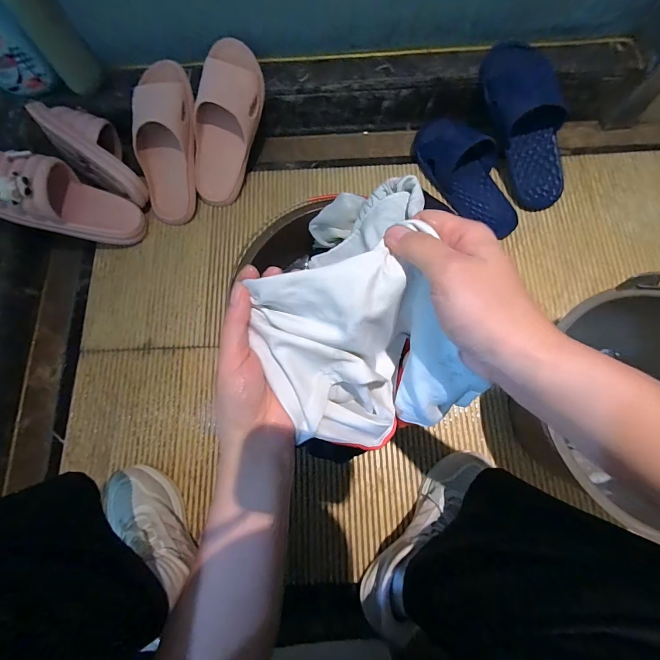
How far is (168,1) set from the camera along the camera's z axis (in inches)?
24.00

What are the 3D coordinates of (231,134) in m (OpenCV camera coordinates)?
(-0.171, -0.340, 0.611)

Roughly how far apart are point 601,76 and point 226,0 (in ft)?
2.230

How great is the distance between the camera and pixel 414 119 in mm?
691

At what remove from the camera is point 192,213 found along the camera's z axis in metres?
0.649

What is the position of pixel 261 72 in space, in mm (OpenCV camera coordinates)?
(-118, -445, 607)

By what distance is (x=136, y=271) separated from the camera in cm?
63.2

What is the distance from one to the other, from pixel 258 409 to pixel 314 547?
1.218 feet

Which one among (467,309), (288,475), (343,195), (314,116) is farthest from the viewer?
(314,116)

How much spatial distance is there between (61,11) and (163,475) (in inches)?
29.17

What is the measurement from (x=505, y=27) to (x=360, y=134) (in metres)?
0.290

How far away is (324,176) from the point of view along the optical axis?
673 millimetres

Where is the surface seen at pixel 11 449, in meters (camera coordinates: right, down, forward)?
(-0.502, 0.188, 0.555)

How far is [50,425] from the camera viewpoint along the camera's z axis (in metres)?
0.588

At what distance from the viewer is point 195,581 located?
255mm

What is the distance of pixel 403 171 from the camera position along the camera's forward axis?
671 mm

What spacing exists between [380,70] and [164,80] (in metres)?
0.371

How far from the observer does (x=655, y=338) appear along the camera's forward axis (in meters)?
0.487

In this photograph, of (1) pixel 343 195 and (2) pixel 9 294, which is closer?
(1) pixel 343 195

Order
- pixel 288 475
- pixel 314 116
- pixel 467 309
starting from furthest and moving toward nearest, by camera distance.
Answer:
pixel 314 116
pixel 288 475
pixel 467 309

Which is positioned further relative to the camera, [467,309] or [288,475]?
[288,475]

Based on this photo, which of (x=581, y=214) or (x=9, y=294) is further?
(x=581, y=214)

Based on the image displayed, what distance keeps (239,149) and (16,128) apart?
0.428 metres
